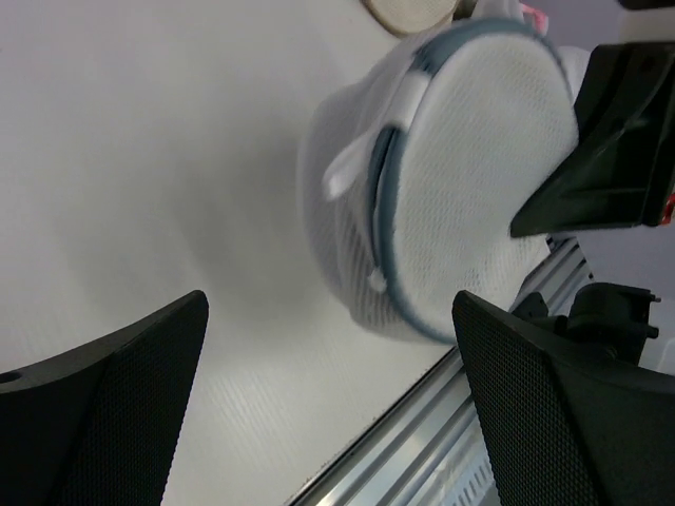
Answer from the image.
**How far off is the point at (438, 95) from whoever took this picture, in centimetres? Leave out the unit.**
16.9

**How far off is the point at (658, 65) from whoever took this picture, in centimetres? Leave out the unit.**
21.6

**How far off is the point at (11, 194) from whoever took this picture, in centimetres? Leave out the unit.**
24.2

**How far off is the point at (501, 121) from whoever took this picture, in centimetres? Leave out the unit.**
20.1

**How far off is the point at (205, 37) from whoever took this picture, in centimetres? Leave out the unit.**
35.6

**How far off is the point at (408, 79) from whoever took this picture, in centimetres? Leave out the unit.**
16.7

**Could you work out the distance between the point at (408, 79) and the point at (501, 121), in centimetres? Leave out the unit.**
6.2

